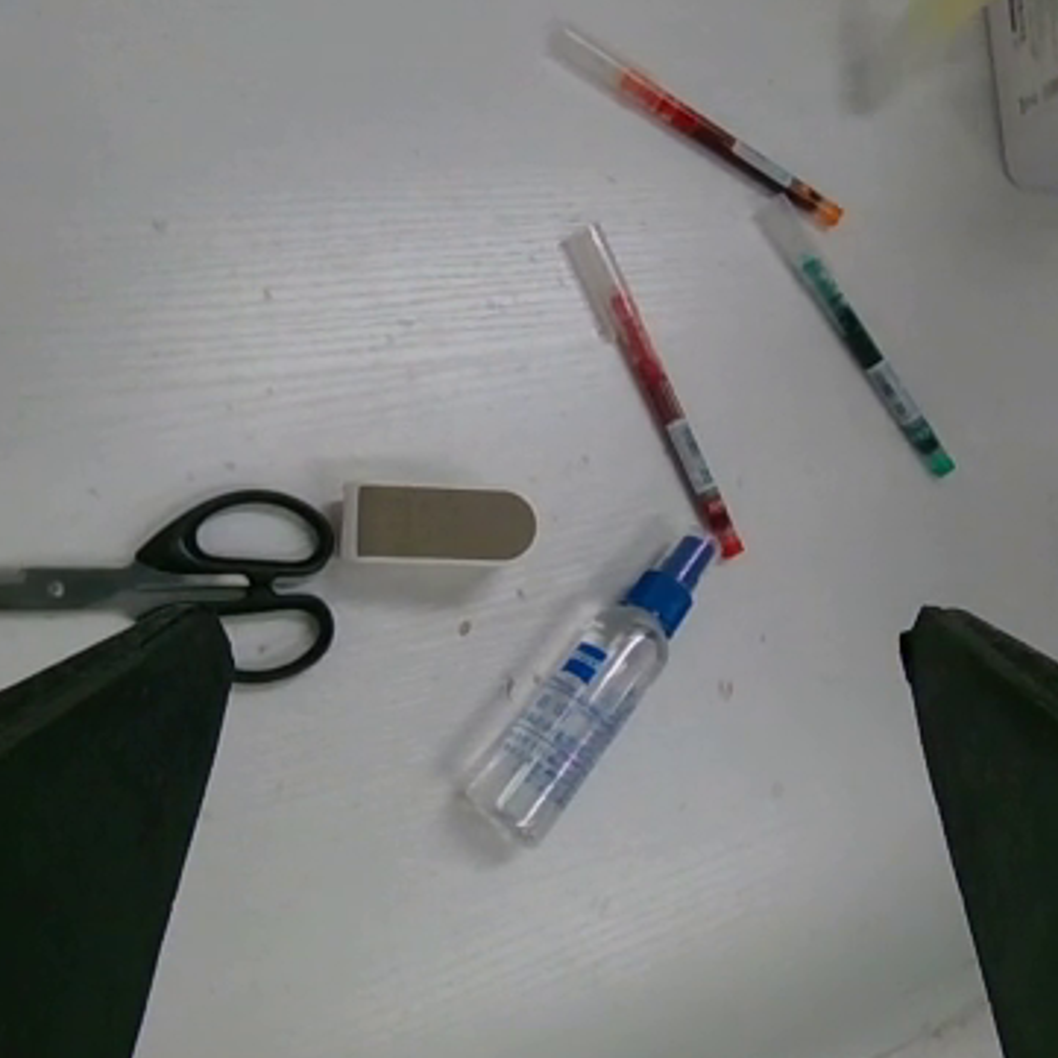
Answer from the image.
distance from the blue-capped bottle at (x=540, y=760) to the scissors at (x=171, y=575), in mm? around 137 millimeters
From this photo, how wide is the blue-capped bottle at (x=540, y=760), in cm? around 3.0 centimeters
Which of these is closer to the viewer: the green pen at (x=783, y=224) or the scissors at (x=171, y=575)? the scissors
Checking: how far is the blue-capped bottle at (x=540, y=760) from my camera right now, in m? around 0.397 meters
